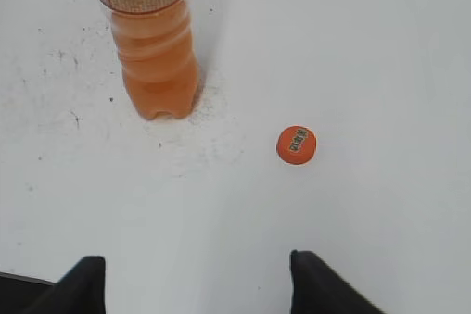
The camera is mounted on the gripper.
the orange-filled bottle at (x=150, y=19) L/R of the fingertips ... left
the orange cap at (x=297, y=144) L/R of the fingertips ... right
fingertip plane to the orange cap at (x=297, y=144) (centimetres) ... 22.4
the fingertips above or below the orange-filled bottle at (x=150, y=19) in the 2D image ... below
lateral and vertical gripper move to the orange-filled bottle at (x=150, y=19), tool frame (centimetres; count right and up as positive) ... (-2.6, 5.5)
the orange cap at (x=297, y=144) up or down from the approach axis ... down
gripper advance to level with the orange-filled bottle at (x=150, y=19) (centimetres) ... 20.0
